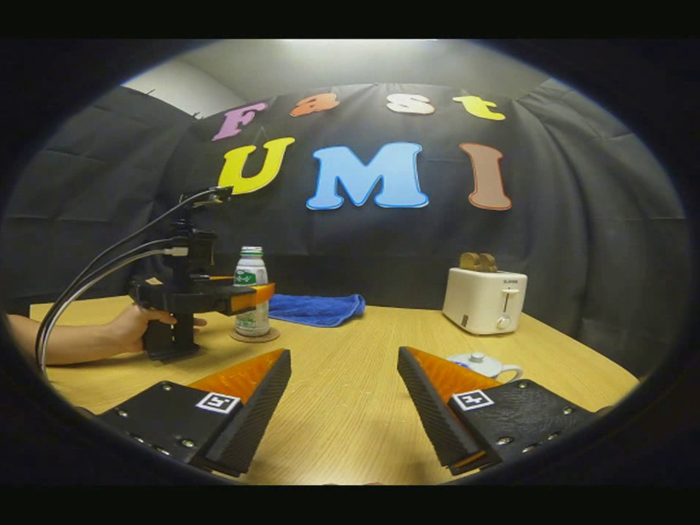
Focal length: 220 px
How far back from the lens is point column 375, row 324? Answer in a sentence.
Point column 375, row 324 appears at a camera distance of 477mm.
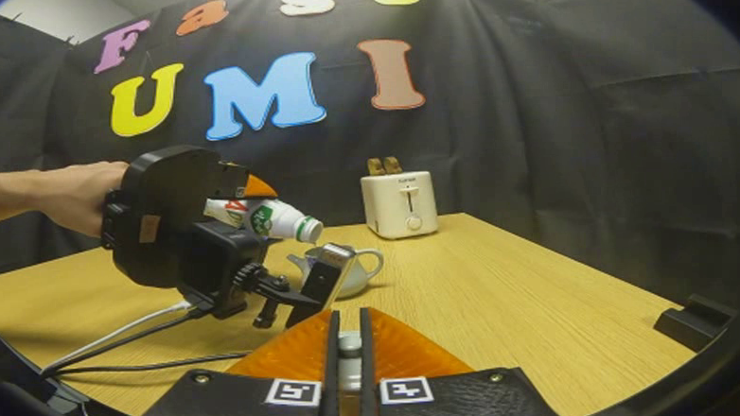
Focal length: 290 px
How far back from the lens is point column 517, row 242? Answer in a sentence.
Point column 517, row 242 appears at a camera distance of 456mm.
